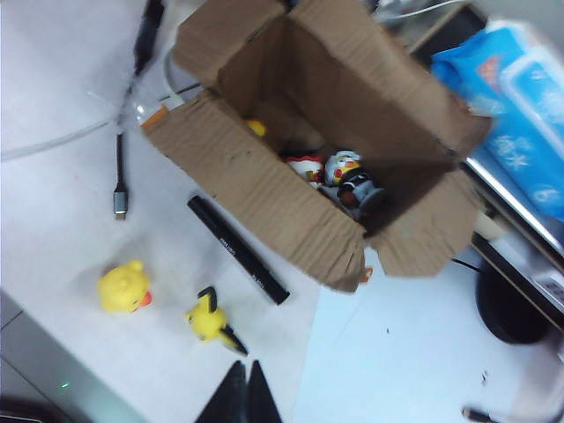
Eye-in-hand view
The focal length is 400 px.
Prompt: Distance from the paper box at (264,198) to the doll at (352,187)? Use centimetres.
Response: approximately 11.9 cm

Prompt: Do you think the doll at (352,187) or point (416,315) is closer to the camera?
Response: the doll at (352,187)

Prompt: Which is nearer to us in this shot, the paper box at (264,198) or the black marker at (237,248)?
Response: the paper box

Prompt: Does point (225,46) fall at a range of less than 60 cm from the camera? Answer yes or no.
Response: yes

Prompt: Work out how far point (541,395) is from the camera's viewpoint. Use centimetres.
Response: approximately 47.6 cm

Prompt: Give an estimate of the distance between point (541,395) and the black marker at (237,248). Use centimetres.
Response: approximately 40.4 cm

